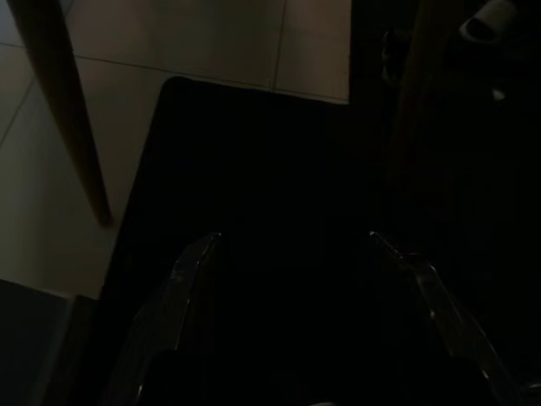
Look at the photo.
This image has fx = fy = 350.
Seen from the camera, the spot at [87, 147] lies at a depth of 57 cm.
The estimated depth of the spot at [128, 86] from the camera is 91 cm.
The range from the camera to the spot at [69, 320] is 61 cm.
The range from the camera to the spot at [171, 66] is 95 cm.
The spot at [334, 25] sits 105 cm from the camera.
